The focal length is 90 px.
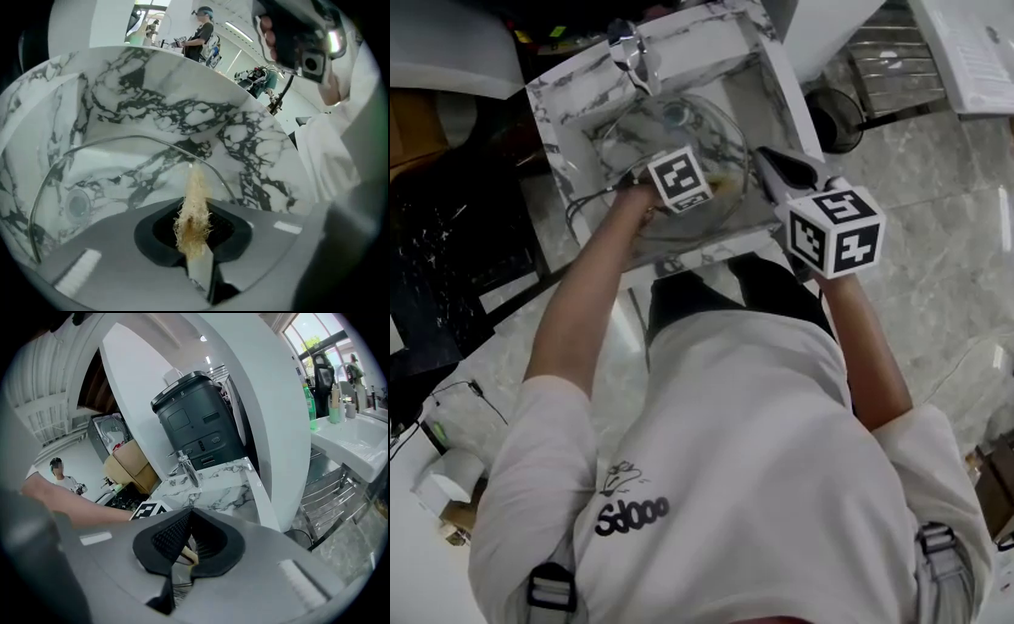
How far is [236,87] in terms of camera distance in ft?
0.449

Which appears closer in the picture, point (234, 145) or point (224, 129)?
point (234, 145)

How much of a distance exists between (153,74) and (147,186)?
0.186m

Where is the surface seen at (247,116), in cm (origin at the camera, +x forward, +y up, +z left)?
(15.2, 7.2, -10.5)

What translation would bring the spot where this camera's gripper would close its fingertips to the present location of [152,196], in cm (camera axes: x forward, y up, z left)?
(2.9, -1.8, 7.3)

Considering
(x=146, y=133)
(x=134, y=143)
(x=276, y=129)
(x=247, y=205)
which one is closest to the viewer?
(x=276, y=129)

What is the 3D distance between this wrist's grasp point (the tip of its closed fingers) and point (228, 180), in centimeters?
9.1

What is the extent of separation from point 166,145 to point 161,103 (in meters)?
0.091

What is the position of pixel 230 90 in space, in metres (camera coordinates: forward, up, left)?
(0.142, 0.118, -0.071)

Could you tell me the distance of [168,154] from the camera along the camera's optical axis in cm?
19.3

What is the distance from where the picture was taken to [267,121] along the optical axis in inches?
4.44

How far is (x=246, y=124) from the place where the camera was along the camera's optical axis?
15.2 centimetres

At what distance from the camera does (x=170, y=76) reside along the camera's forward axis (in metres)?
0.119

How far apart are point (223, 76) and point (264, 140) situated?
0.123 metres

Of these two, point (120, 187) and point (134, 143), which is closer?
point (120, 187)

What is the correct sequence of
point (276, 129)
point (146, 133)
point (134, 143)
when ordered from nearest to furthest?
point (276, 129) → point (134, 143) → point (146, 133)

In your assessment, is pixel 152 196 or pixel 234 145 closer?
pixel 152 196

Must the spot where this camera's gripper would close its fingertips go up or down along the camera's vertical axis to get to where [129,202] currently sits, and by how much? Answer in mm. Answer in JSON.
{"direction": "down", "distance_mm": 24}

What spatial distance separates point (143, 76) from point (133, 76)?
18mm

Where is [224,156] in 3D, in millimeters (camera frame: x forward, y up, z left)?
(197, -6, -73)

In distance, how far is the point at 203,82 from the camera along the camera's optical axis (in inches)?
5.16

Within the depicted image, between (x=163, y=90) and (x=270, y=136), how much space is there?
0.614ft

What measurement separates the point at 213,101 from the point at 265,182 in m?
0.165

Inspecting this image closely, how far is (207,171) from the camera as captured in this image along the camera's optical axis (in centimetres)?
20.4

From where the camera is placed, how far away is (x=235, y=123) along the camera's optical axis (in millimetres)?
179

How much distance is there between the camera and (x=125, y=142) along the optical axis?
0.547ft

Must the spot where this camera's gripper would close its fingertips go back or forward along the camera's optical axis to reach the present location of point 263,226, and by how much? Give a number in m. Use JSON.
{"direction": "back", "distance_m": 0.069}
